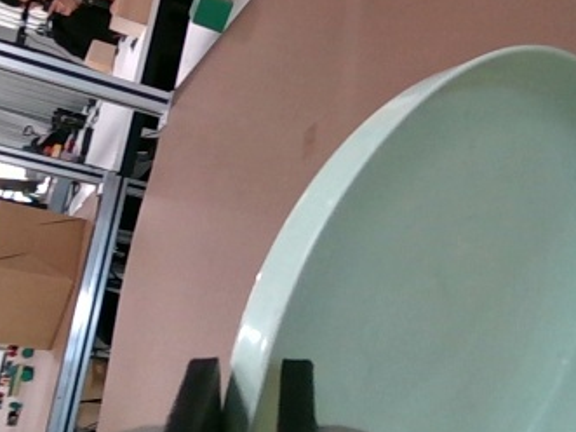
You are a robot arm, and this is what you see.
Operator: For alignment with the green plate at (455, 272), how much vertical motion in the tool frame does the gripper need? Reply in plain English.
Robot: Just 0.7 in up.
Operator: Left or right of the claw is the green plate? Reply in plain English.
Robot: Right, judging by the image.
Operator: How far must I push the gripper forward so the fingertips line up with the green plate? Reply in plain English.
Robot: 1.7 in in the pointing direction.
